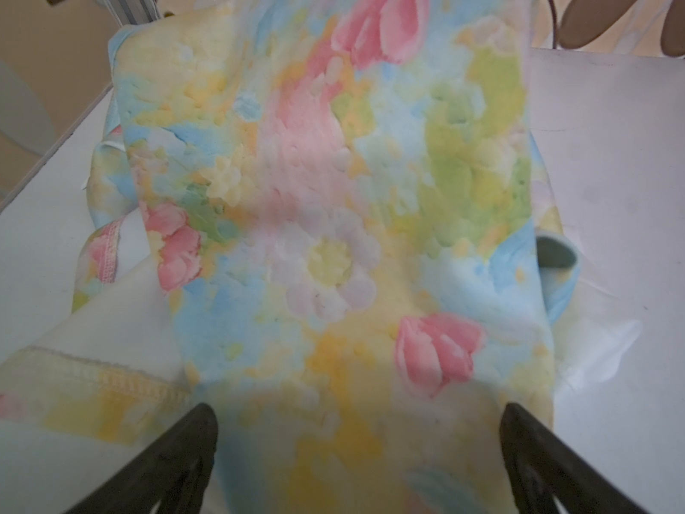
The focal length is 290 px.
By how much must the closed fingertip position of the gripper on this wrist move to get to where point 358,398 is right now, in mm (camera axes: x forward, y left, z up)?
(13, -1, 1)

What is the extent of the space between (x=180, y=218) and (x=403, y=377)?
0.115m

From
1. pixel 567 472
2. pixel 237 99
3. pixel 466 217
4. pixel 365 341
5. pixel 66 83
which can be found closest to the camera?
pixel 567 472

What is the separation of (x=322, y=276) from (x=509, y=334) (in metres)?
0.074

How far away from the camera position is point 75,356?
0.112 meters

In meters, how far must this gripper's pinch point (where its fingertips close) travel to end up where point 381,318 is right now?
0.036

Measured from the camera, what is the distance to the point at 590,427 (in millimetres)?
131

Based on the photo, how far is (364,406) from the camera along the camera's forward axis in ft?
0.346

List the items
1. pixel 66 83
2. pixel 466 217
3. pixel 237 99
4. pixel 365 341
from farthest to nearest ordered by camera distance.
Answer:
pixel 66 83 → pixel 237 99 → pixel 365 341 → pixel 466 217

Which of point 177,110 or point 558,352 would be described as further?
point 177,110

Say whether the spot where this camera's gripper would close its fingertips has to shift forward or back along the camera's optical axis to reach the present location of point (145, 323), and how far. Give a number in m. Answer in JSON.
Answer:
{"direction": "forward", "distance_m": 0.029}

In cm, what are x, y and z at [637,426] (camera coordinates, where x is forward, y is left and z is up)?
(13.0, -14.3, -7.7)

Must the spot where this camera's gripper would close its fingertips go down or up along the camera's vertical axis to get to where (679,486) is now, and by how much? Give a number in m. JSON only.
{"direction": "down", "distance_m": 0.045}

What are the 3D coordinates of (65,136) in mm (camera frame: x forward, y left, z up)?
(294, 266, 109)

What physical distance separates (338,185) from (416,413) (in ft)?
0.277

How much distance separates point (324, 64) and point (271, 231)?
0.067 metres

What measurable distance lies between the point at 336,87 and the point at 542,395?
0.406ft

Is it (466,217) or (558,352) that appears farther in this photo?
(558,352)

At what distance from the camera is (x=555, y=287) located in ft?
0.323

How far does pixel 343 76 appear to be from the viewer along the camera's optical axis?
10.2 cm

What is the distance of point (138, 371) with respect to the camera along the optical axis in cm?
11.5

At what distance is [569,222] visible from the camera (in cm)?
19.3

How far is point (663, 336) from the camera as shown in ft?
0.494

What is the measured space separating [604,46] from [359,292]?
46.0cm

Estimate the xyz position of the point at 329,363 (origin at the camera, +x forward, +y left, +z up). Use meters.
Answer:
(0.112, 0.005, -0.039)

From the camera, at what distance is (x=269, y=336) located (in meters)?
0.118

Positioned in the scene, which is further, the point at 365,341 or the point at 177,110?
the point at 177,110
